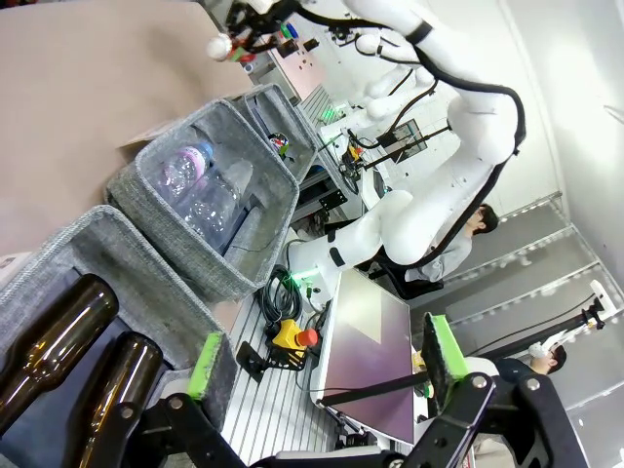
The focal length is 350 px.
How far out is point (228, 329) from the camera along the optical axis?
508 mm

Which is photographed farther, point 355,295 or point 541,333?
point 355,295

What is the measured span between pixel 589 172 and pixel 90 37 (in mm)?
3251

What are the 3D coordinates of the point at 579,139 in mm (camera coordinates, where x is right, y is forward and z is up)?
(2149, 2182, 799)

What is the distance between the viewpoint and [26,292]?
24.8 cm

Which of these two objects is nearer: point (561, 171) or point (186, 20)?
point (186, 20)

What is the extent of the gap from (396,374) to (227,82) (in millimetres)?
995

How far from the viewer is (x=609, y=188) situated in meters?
2.059

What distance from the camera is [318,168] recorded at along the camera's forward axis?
2248 mm

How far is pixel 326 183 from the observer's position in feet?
7.411

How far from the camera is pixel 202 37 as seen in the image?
0.767 m

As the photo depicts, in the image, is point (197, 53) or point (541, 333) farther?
point (197, 53)

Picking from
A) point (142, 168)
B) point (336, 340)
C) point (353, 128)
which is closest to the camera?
point (142, 168)

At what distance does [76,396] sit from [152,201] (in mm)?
219

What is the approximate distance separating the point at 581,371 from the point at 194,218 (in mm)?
3035

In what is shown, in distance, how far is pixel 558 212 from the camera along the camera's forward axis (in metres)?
3.133

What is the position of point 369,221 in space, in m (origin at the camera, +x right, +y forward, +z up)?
(0.150, 0.922, 0.046)

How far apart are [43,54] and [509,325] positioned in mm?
3498

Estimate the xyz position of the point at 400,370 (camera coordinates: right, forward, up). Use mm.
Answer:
(292, 1091, -435)

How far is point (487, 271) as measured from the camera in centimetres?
327.4

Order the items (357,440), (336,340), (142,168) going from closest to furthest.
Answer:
1. (142,168)
2. (357,440)
3. (336,340)

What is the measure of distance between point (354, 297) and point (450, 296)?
2.544 metres

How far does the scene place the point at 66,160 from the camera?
0.345m
